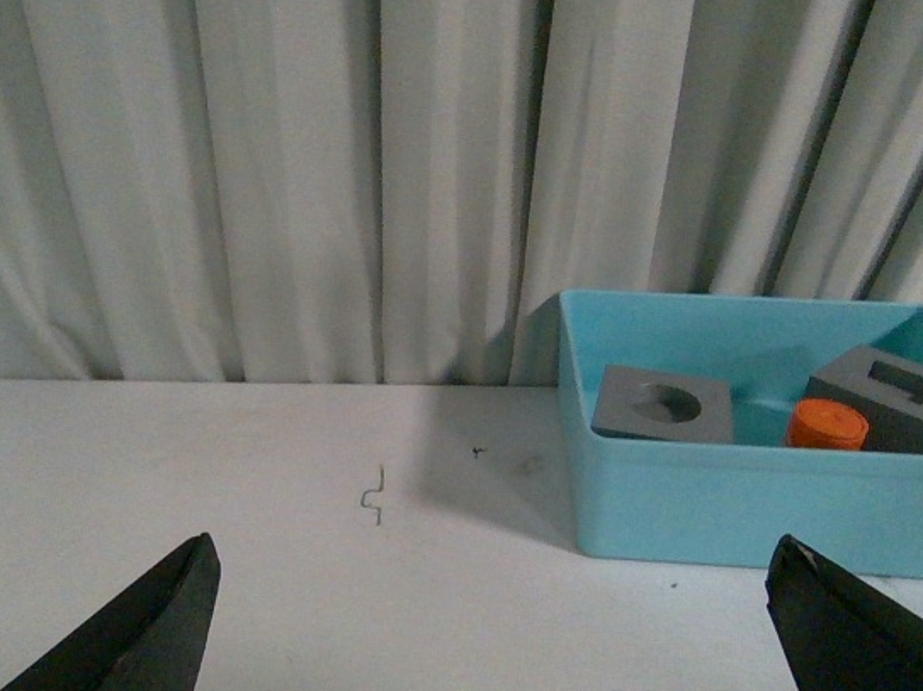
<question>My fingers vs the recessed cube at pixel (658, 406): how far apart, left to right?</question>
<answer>From here, 0.164 meters right.</answer>
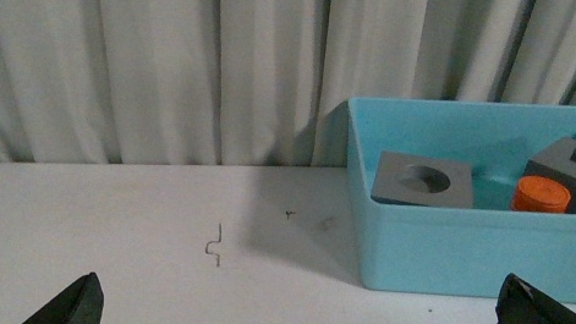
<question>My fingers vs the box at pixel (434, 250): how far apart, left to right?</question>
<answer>From here, 0.156 meters right.</answer>
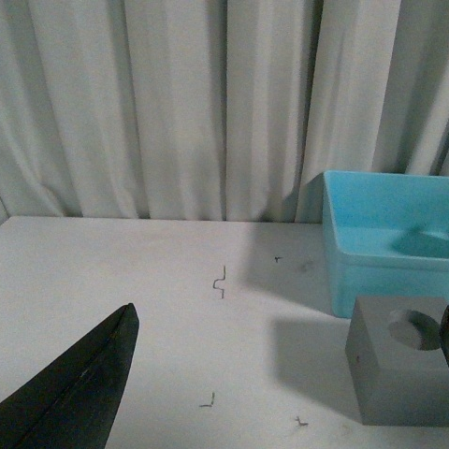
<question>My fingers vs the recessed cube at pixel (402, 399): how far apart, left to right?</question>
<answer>From here, 0.126 meters right.</answer>
